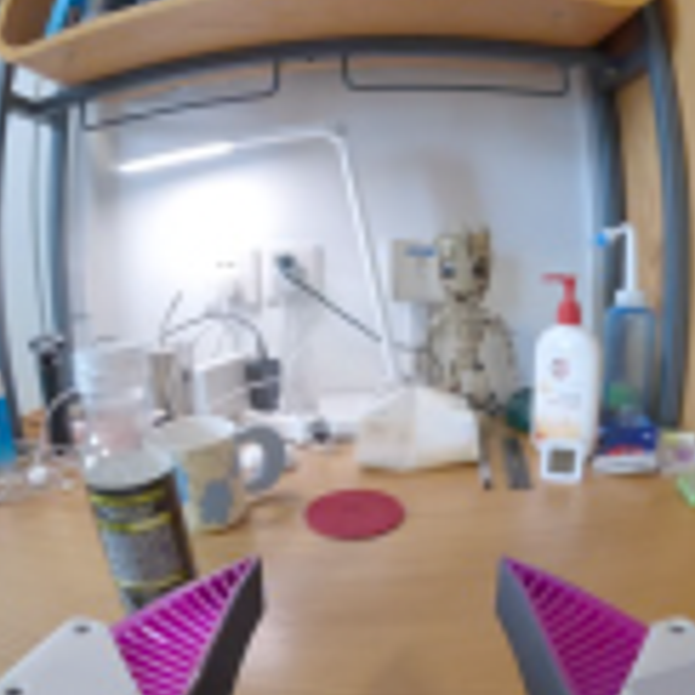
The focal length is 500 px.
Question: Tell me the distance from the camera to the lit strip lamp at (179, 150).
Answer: 0.701 m

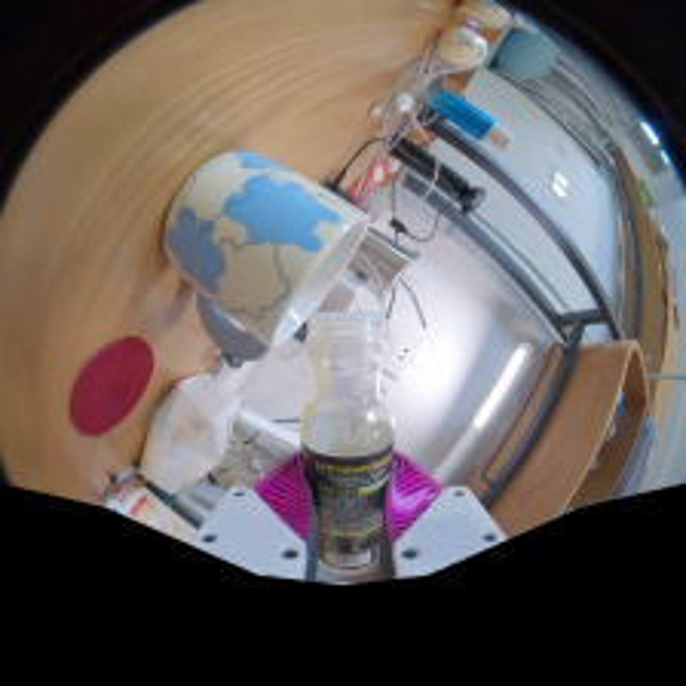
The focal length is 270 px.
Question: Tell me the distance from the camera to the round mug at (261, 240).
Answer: 0.091 m

